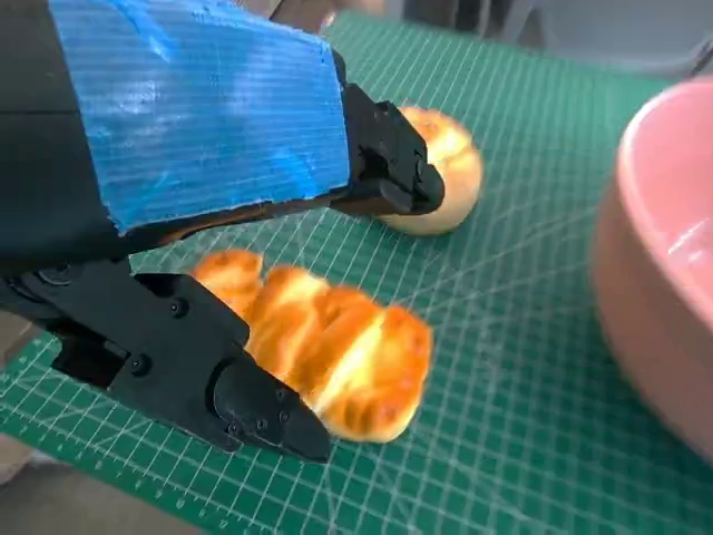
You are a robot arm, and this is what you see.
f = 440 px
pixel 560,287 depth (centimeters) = 23.6
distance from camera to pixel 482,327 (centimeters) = 21.9
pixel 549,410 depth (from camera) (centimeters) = 19.4
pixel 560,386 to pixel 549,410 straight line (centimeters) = 1.4
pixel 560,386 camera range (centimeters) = 20.2
